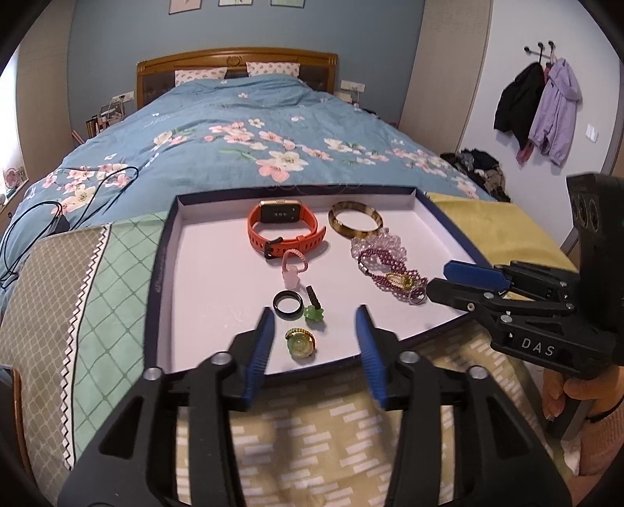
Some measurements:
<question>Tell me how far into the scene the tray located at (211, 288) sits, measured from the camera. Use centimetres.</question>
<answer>17.6 centimetres</answer>
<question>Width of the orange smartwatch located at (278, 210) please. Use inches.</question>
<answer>2.7 inches</answer>
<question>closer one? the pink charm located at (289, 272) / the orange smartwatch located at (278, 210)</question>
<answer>The pink charm</answer>
